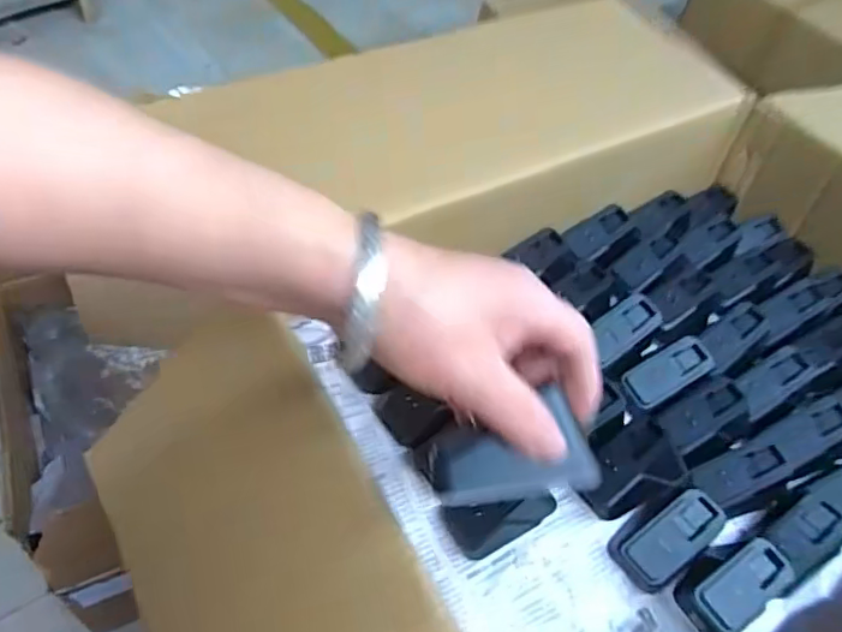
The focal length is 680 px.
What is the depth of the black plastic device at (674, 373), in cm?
50.6
